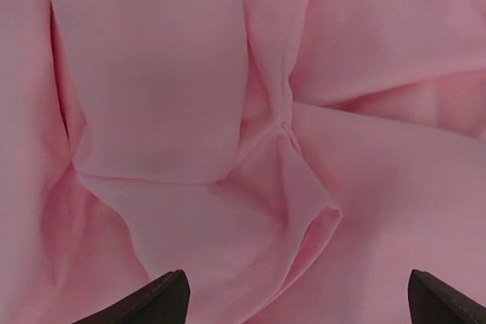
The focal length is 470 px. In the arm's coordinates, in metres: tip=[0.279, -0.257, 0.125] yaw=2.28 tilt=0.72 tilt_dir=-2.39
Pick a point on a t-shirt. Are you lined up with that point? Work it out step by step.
T-shirt: pixel (395, 207)
Where the gripper would land, going straight down: (304, 237)
Gap right in the picture ≈ 0.044 m
Gap up in the picture ≈ 0.014 m
Picture right, in the arm's axes = (cos(yaw), sin(yaw)) = (cos(2.28), sin(2.28)) = (-0.651, 0.759)
Picture up, in the arm's axes = (-sin(yaw), cos(yaw)) = (-0.759, -0.651)
Move = gap right × picture right + gap up × picture up = 0.044 × (-0.651, 0.759) + 0.014 × (-0.759, -0.651) = (-0.039, 0.024) m
New position = tip + move = (0.279, -0.257) + (-0.039, 0.024) = (0.240, -0.233) m
Length of the move = √((-0.039)² + 0.024²) = 0.046 m
Lined up (within 0.02 m)? 0.046 ≥ 0.02, so no
